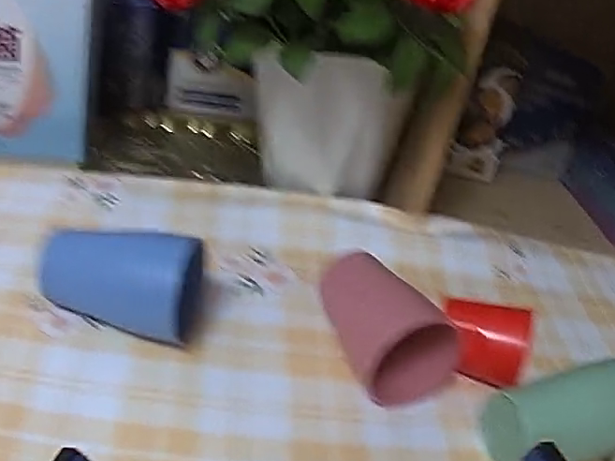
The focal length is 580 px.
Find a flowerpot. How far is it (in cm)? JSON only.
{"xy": [331, 126], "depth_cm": 52.8}
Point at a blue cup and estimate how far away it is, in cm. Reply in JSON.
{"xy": [139, 282], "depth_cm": 35.0}
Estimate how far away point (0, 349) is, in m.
0.349
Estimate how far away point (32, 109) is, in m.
0.569
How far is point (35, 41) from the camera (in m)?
0.521
